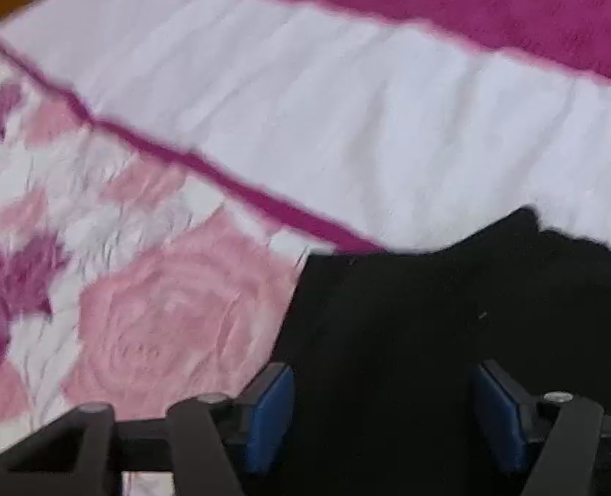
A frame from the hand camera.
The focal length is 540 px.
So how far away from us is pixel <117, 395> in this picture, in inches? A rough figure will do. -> 9in
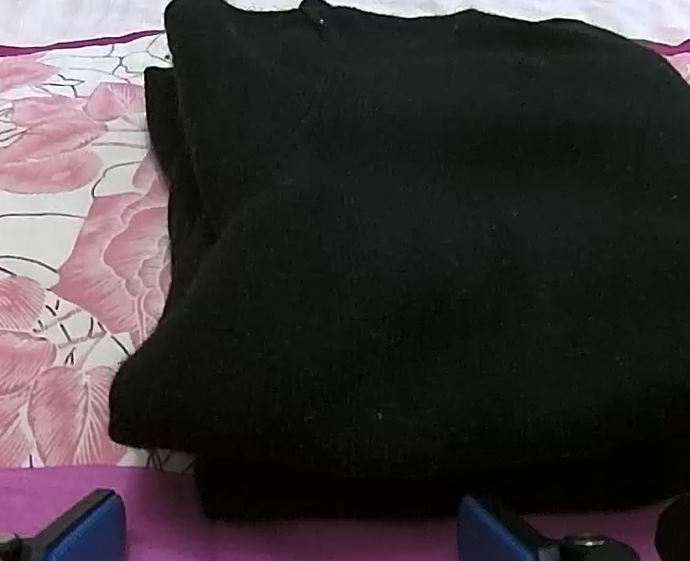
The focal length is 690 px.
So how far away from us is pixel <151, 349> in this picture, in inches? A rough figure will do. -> 6in
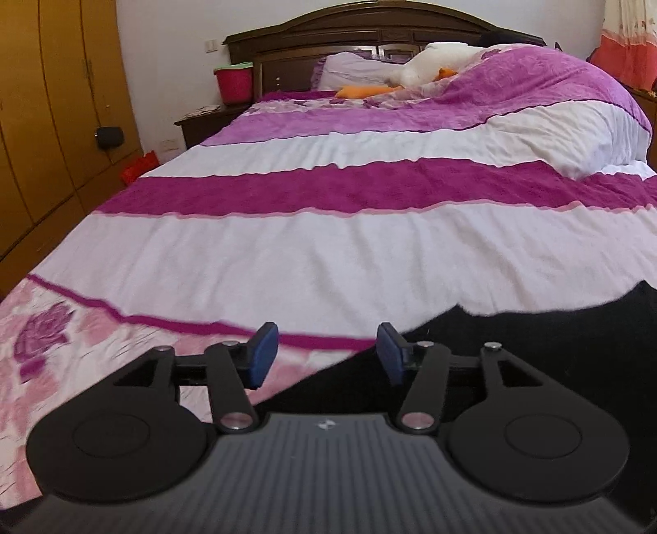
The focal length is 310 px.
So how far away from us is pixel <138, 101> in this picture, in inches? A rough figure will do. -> 74in
